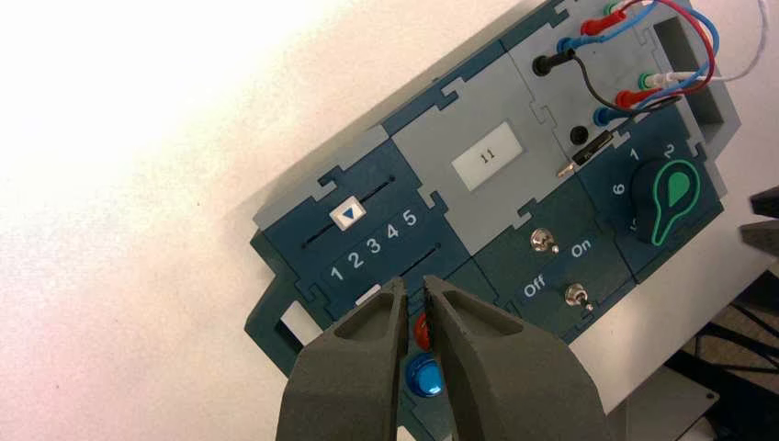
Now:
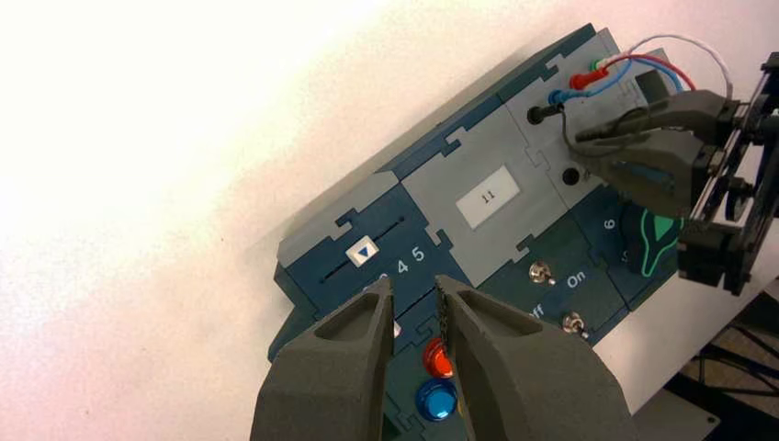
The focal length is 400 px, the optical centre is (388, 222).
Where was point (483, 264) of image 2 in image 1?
[481, 229]
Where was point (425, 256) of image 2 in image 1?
[418, 220]
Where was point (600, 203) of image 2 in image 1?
[609, 165]
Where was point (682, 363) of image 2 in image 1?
[683, 340]
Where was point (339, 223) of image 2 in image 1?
[322, 182]
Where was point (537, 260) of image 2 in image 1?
[540, 227]
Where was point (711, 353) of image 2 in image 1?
[709, 329]
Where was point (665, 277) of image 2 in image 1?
[676, 247]
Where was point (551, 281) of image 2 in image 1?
[554, 249]
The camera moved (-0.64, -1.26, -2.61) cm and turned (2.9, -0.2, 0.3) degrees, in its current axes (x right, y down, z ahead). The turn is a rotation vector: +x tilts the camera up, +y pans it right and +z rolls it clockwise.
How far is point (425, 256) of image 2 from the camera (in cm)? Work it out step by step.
In image 1: (418, 220)
Lens distortion: small
Without the rotation = (418, 220) rotated by (-2.9, 0.2, -0.3) degrees = (419, 240)
Disparity in y = 240 - 256 = -16 px
Pixels from centre = 240 - 222 = 18 px
Depth = (focal length * move down - pixels from centre * move ahead) / disparity = (400 * (-1.26) - 18 * (-2.61)) / (-16) = (-504 - (-46.98)) / (-16) = -457.02 / (-16) = 28.6 cm
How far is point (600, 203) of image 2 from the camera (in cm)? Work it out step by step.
In image 1: (609, 165)
Lens distortion: small
Without the rotation = (609, 165) rotated by (-2.9, 0.2, -0.3) degrees = (609, 184)
Disparity in y = 184 - 203 = -19 px
Pixels from centre = 184 - 222 = -38 px
Depth = (focal length * move down - pixels from centre * move ahead) / disparity = (400 * (-1.26) - (-38) * (-2.61)) / (-19) = (-504 - 99.18) / (-19) = -603.18 / (-19) = 31.7 cm
